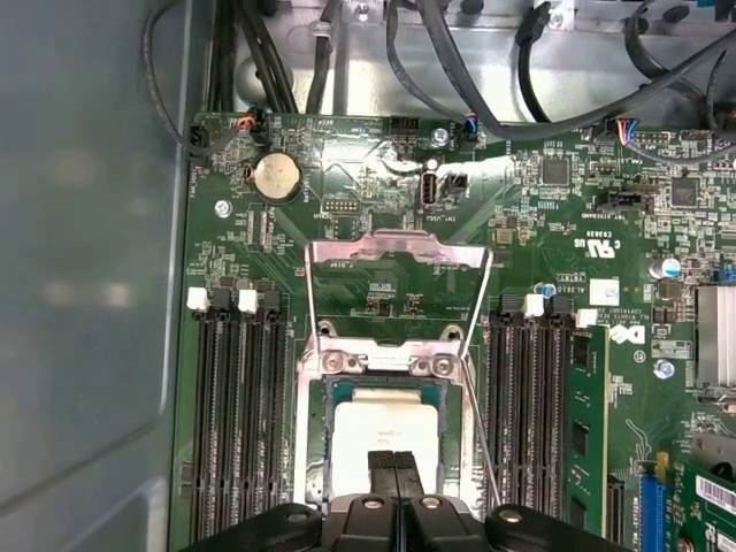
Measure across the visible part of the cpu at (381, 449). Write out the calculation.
True span ≈ 4.4 cm
Edges: (331, 449), (438, 449)
Apparent span = 438 − 331 = 107 px
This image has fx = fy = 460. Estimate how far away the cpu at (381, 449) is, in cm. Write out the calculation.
Depth = focal length × true span / apparent span = 460 × 4.4 / 107 = 18.9 cm
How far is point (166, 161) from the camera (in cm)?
18.5
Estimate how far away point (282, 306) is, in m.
0.192
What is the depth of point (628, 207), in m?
0.196
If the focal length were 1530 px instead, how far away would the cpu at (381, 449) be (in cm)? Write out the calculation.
Depth = focal length × true span / apparent span = 1530 × 4.4 / 107 = 62.9 cm
